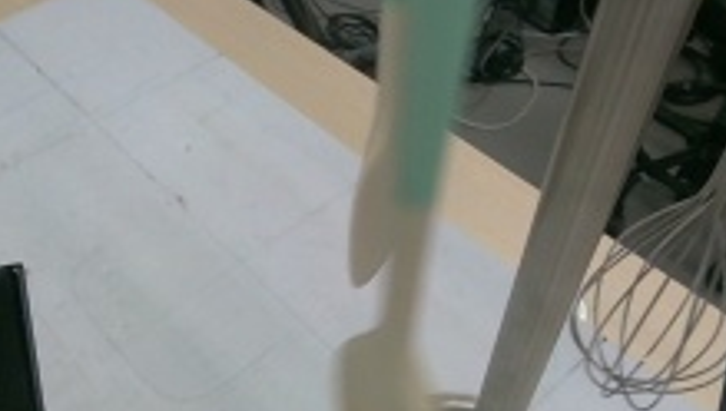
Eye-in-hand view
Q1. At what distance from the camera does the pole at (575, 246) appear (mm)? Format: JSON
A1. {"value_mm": 195}

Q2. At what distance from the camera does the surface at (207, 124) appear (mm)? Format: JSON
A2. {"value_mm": 580}

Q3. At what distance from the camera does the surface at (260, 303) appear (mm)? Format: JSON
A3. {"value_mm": 462}

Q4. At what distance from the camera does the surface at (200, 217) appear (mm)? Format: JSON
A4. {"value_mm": 513}

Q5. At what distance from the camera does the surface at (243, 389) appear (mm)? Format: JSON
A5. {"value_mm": 419}

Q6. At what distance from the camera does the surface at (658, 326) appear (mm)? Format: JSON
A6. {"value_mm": 468}

